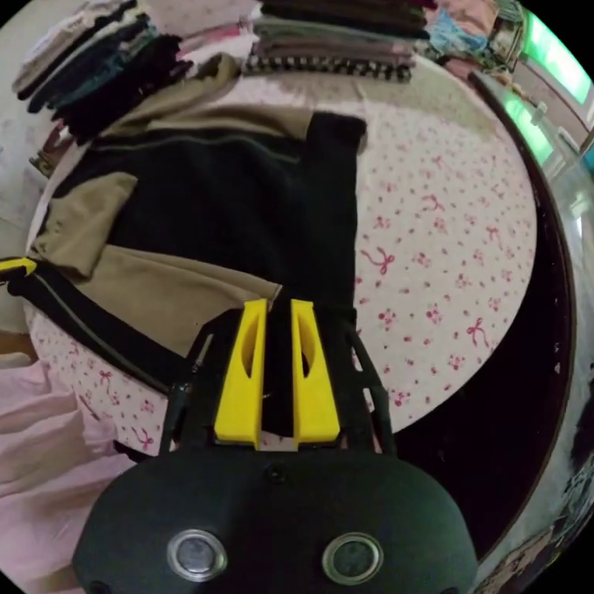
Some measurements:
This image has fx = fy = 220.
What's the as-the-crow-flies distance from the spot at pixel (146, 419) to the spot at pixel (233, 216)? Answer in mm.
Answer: ~284 mm
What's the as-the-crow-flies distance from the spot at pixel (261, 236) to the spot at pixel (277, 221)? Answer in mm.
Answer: ~25 mm
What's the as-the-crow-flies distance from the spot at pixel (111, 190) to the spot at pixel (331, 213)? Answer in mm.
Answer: ~366 mm
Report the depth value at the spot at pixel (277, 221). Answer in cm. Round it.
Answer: ~24 cm
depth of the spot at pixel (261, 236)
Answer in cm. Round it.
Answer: ~24 cm
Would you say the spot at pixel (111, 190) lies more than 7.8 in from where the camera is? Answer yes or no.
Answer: yes
